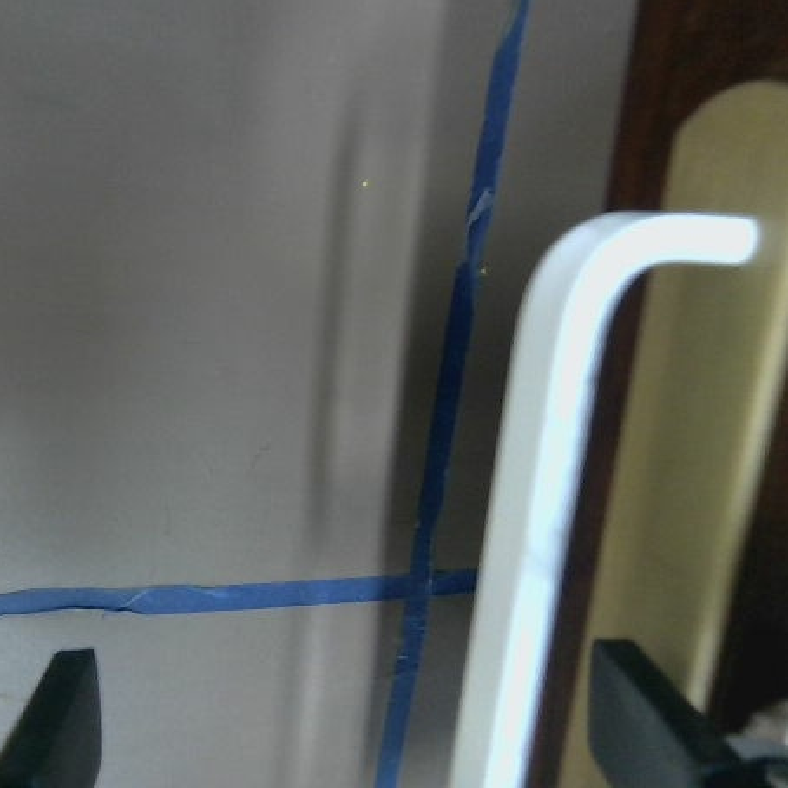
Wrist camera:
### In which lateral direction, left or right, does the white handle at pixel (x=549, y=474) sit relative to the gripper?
right

